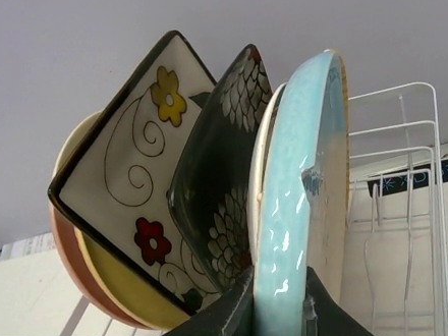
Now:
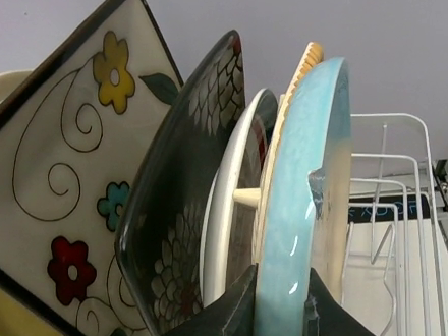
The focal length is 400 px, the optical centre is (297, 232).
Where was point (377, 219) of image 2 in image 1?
[415, 186]
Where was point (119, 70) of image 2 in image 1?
[172, 94]
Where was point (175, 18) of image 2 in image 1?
[213, 47]
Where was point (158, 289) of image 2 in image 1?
[215, 251]
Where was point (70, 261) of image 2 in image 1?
[150, 235]
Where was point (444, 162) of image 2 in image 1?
out of view
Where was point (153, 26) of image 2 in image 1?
[194, 57]
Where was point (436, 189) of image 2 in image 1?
out of view
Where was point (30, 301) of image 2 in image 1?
[124, 260]
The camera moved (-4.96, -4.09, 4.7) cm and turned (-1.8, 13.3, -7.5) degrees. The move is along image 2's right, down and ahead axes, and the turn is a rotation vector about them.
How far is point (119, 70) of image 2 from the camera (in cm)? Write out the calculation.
In image 1: (172, 94)
Lens distortion: small
Without the rotation = (172, 94) rotated by (1.8, -13.3, 7.5) degrees = (81, 41)
Parallax in x = 81 - 119 = -38 px
Pixels from centre = 81 - 297 = -216 px
Depth = (focal length * move right - pixels from centre * move ahead) / parallax = (400 * (-4.96) - (-216) * 4.7) / (-38) = (-1984 - (-1015.2)) / (-38) = -968.8 / (-38) = 25.5 cm
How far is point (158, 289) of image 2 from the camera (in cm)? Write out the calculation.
In image 1: (215, 251)
Lens distortion: small
Without the rotation = (215, 251) rotated by (1.8, -13.3, 7.5) degrees = (111, 221)
Parallax in y = 221 - 289 = -68 px
Pixels from centre = 221 - 232 = -11 px
Depth = (focal length * move down - pixels from centre * move ahead) / parallax = (400 * (-4.09) - (-11) * 4.7) / (-68) = (-1636 - (-51.7)) / (-68) = -1584.3 / (-68) = 23.3 cm
